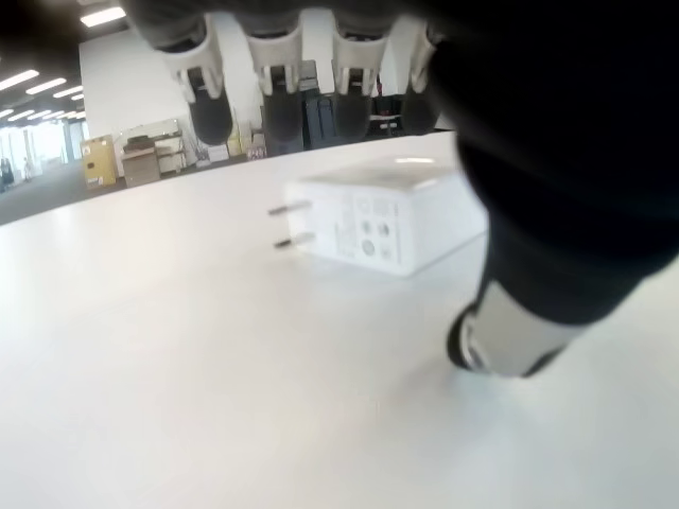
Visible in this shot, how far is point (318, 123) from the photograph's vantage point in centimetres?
432.1

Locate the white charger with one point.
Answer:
[395,215]
